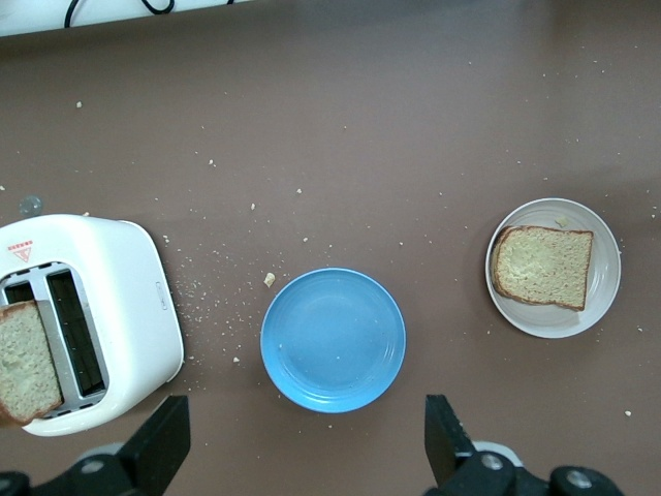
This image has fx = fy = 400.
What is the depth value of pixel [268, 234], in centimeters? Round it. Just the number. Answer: 57
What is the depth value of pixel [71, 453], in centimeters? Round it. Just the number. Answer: 55
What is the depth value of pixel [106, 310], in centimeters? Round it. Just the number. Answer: 40
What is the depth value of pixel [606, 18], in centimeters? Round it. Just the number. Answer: 59
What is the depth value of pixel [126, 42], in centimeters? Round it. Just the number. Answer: 56
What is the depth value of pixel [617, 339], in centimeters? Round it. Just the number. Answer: 59
